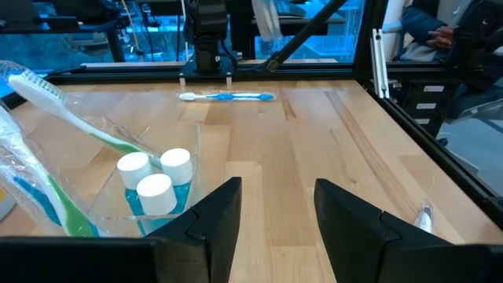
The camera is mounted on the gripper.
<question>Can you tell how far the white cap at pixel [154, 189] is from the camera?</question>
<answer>16.7 cm</answer>
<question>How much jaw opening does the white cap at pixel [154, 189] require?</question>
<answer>2.1 cm</answer>
